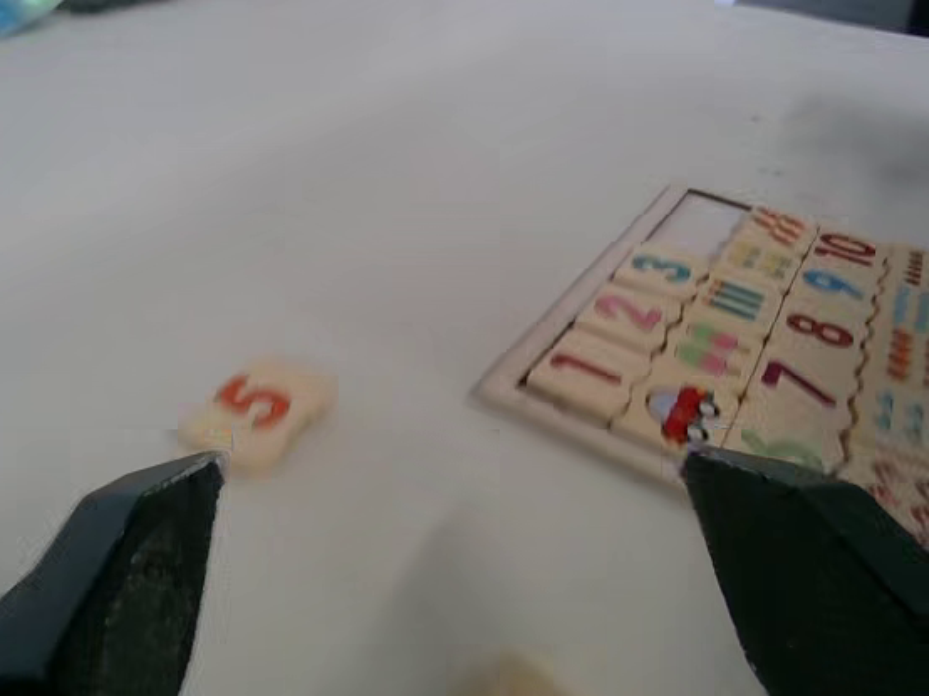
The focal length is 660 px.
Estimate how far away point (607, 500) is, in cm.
16.2
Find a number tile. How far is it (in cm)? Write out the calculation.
Position in the image: (658, 269)
Edge pixels: (625, 261), (700, 280)
Apparent size = √((700 - 625)² + (280 - 261)²) = 77 px
Physical size ≈ 2.7 cm
Depth = focal length · physical size / apparent size = 660 · 2.7 / 77 = 23.1 cm
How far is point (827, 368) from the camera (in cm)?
20.6
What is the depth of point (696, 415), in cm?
18.3
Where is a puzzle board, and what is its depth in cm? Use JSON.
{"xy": [736, 326], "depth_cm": 22.0}
